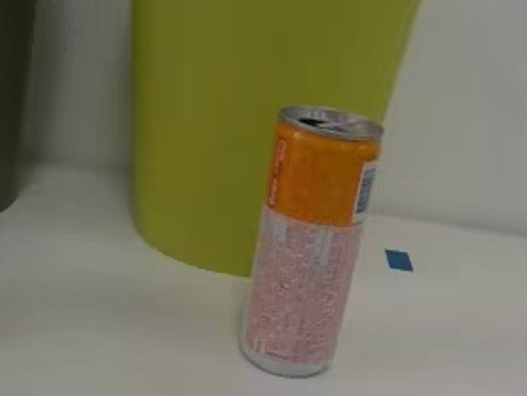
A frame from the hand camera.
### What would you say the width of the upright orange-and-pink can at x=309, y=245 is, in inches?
roughly 2.0 in

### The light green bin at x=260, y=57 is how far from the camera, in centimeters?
Roughly 43.0 cm from the viewpoint.

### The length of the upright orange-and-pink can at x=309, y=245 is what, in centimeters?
14.0 cm or so.

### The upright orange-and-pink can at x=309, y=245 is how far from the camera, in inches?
Maybe 14.2 in.

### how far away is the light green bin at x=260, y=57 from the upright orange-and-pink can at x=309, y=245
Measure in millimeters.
approx 136 mm

